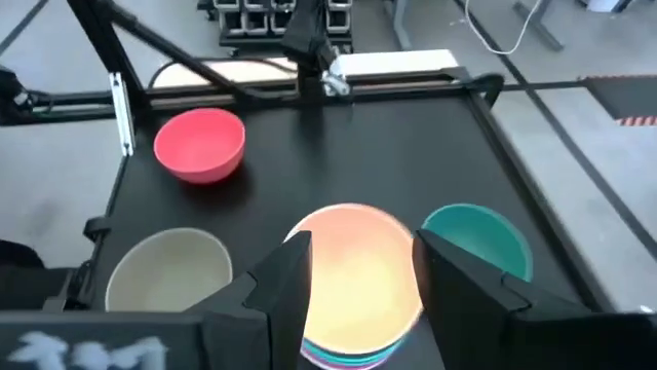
Suppose you drive the end effector forward by 0.1 m. Would you still come up short of the peach-orange bowl near [365, 303]? Yes or no? -> Yes
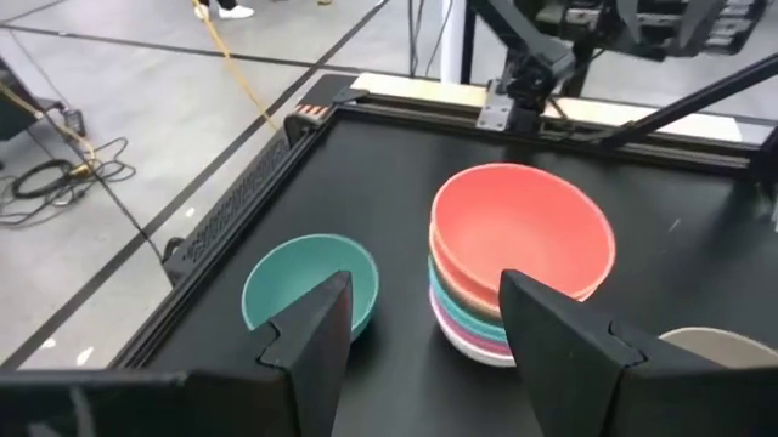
Suppose you drive the end effector forward by 0.51 m. Would you still come up short of the peach-orange bowl near [517, 220]? Yes or no? -> No
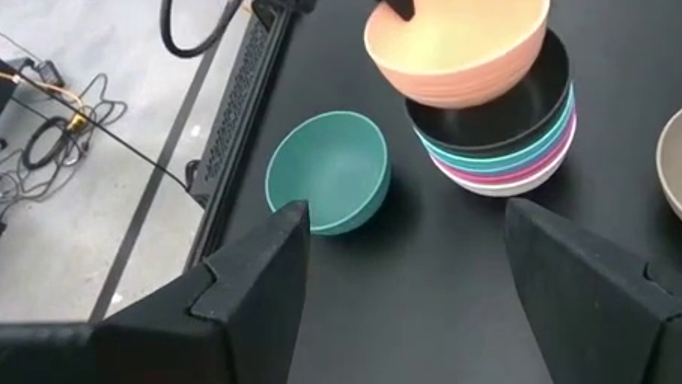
Suppose you drive the end effector forward by 0.2 m. Would you still come up short of the peach-orange bowl near [479, 9]? Yes or no? -> Yes
